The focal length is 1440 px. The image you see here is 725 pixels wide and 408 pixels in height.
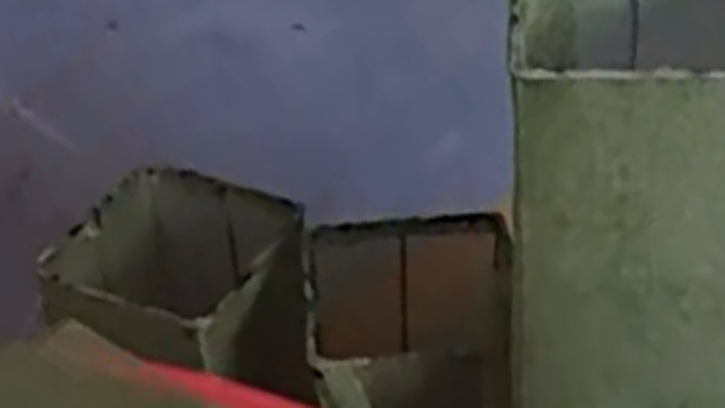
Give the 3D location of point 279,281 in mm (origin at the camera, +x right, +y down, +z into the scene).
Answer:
(-58, 54, 1003)

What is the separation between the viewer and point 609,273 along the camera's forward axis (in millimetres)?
739

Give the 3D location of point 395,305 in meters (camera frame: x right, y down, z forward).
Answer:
(0.024, 0.072, 1.030)

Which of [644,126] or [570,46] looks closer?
[644,126]

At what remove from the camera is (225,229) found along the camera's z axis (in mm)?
1044

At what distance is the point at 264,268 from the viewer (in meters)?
0.983

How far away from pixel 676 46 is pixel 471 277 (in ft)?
0.943

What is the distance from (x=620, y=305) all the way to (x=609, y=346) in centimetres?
3.0

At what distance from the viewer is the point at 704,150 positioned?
0.692 m

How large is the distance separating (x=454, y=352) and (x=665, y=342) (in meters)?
0.157

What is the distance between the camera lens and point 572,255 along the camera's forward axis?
0.739 m

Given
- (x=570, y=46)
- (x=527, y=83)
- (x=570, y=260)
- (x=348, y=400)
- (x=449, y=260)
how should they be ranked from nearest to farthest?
(x=527, y=83) → (x=570, y=260) → (x=570, y=46) → (x=348, y=400) → (x=449, y=260)

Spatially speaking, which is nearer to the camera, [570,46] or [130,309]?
[570,46]

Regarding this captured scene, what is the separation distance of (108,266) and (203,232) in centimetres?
7.5

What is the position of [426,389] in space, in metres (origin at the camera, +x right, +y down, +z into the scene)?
(0.039, 0.115, 0.899)

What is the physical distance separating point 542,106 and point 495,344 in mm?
231

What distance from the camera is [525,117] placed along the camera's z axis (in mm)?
687

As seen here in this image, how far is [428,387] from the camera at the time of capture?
898 millimetres

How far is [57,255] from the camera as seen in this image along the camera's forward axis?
102.3cm

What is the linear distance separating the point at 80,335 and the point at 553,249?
0.270 m

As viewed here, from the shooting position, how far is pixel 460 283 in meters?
1.035

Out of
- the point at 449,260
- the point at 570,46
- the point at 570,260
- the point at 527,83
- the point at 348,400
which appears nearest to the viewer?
the point at 527,83

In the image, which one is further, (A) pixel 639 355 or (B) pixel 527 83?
(A) pixel 639 355
